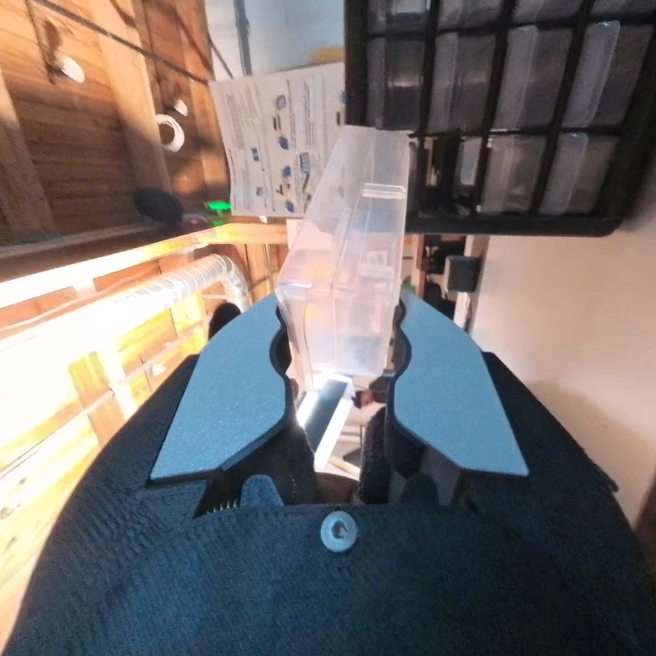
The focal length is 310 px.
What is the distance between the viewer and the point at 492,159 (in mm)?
226

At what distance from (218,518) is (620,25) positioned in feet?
1.082

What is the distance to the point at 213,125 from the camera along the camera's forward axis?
12.990 ft

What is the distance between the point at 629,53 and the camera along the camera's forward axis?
7.30 inches

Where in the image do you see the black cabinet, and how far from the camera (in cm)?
(601, 223), 22.2 cm

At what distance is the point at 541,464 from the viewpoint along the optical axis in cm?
6.2

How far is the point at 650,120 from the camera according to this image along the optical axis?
0.190 m

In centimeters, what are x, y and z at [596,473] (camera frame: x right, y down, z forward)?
(5.3, 2.8, 6.0)

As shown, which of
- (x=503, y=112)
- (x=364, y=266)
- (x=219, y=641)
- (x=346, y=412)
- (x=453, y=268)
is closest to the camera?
(x=219, y=641)

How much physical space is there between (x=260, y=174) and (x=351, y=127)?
63.3cm

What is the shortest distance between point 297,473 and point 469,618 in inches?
7.52

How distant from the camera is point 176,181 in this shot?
12.126 feet

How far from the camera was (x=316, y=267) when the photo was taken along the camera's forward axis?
0.345 feet

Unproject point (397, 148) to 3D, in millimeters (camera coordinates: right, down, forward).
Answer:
(38, -96, 160)

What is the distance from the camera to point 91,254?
164.2 centimetres

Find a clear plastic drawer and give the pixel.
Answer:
(349, 251)

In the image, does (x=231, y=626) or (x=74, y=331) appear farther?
(x=74, y=331)

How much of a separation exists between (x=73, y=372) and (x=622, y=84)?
3350 mm

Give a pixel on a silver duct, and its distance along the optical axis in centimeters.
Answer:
[196, 279], 288.3 centimeters

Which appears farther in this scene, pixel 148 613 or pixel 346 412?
pixel 346 412
